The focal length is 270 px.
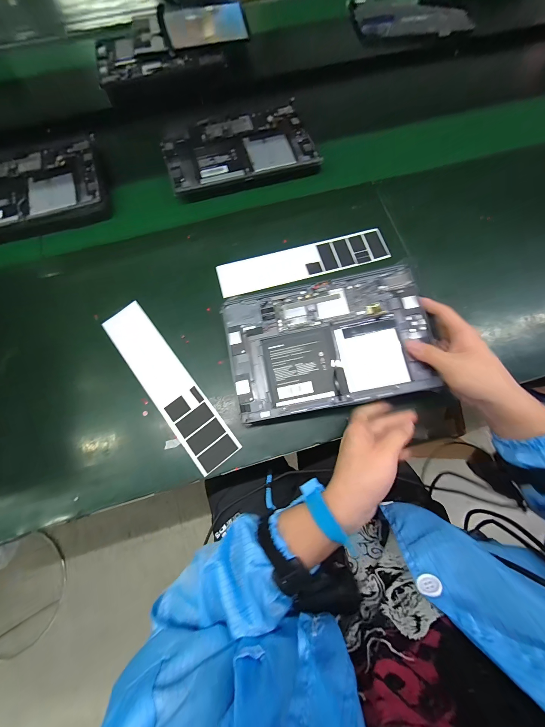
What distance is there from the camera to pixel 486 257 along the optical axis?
461mm

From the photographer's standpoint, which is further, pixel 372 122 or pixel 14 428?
pixel 372 122

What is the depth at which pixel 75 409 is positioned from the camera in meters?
0.589

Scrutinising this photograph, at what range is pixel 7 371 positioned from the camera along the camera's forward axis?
45.4 centimetres

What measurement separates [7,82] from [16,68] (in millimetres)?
48

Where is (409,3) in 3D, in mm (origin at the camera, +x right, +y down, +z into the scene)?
(316, -830, 626)

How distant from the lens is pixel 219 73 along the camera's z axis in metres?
0.561

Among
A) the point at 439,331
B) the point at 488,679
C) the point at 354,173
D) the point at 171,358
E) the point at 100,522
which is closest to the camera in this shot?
the point at 488,679

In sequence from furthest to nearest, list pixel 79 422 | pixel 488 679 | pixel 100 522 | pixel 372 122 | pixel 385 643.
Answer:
1. pixel 100 522
2. pixel 372 122
3. pixel 79 422
4. pixel 385 643
5. pixel 488 679

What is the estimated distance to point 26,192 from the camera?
45.9 cm

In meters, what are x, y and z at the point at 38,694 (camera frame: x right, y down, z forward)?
(-0.748, 1.059, 0.870)

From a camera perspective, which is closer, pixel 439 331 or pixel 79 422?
pixel 439 331

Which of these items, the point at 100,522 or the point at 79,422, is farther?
the point at 100,522

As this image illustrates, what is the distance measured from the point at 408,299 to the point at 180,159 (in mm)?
447

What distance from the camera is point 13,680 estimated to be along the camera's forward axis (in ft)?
2.865

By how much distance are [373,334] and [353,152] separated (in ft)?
2.447

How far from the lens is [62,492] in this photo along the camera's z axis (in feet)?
1.111

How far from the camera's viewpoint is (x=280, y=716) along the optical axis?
0.170 metres

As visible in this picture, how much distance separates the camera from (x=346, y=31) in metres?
0.631

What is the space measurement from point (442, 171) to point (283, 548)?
0.623 m

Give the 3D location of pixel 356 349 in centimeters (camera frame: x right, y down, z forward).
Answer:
(10.8, -1.8, 34.8)

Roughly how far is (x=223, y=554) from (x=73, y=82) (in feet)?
4.310

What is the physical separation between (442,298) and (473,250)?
9.2cm
